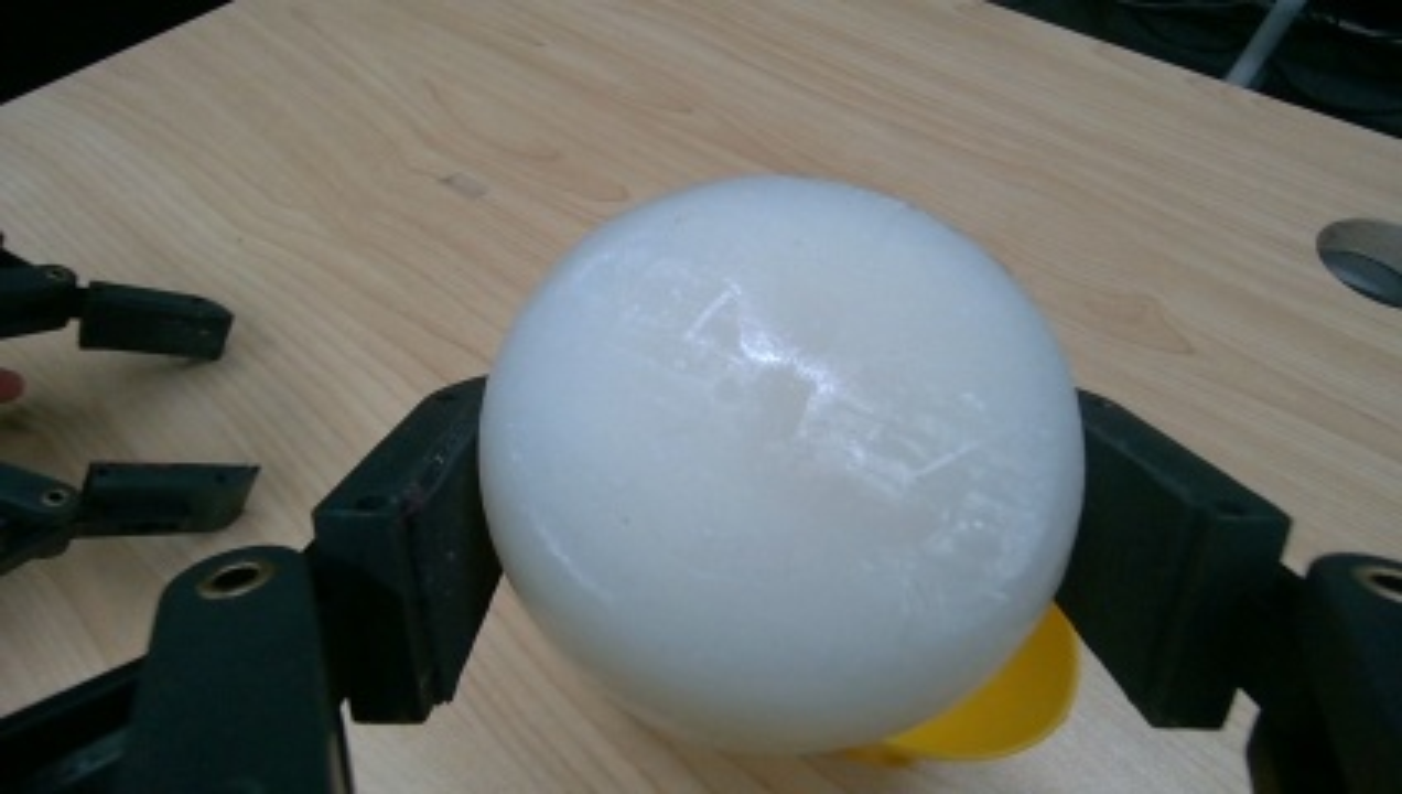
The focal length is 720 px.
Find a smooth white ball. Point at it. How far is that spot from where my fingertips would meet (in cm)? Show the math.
Where the fingertips would meet: at (756, 438), depth ≈ 11.2 cm
Smooth white ball: at (778, 461), depth ≈ 6.7 cm
Forward = object depth - fingertip depth = 6.7 - 11.2 = -4.5 cm
Right of the fingertips ≈ -0.1 cm
Down from the fingertips ≈ 0.0 cm
Total distance = sqrt(forward^2 + right^2 + down^2) = sqrt((-4.5)^2 + (-0.1)^2 + 0.0^2) = 4.5 cm
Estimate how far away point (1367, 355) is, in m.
0.25
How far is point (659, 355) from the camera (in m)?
0.07
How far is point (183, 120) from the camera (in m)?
0.34
